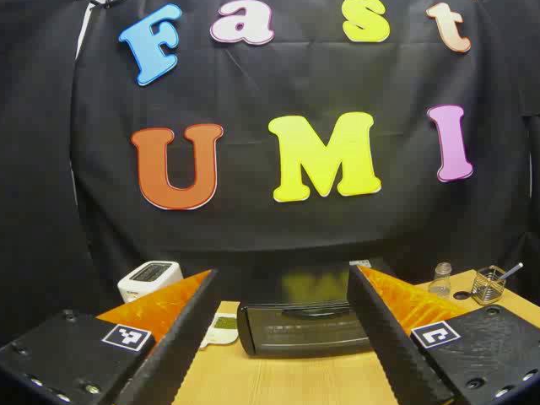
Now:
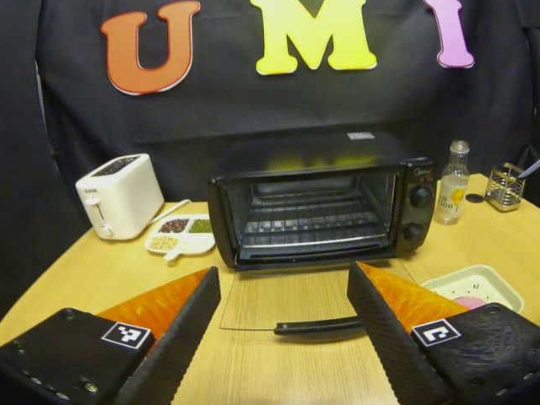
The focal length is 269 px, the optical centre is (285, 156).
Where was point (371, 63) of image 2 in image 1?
[376, 187]
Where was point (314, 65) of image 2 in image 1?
[324, 193]
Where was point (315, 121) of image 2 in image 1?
[325, 240]
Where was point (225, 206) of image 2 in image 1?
[249, 321]
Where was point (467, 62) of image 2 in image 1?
[466, 172]
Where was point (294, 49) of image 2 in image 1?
[307, 178]
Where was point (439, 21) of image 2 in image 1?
[441, 134]
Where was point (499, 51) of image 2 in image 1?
[498, 148]
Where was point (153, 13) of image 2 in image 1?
[179, 132]
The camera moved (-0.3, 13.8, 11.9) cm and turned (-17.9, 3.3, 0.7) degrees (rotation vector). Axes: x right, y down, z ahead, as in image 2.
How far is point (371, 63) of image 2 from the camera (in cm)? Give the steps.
In image 1: (376, 187)
Lens distortion: too large to triangulate
Estimated depth ≈ 68.3 cm
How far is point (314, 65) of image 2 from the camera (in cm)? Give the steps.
In image 1: (324, 193)
Lens distortion: too large to triangulate
Estimated depth ≈ 67.7 cm
